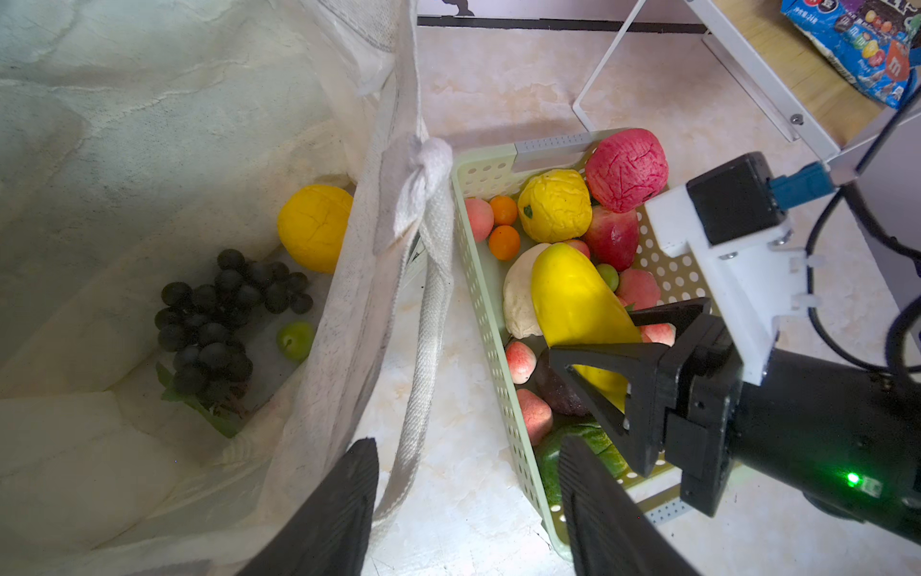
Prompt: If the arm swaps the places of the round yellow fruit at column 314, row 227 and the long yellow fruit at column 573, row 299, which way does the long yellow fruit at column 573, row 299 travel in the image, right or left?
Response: left

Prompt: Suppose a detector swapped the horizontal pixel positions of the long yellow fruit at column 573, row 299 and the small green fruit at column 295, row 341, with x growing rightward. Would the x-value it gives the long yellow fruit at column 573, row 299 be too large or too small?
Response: too small

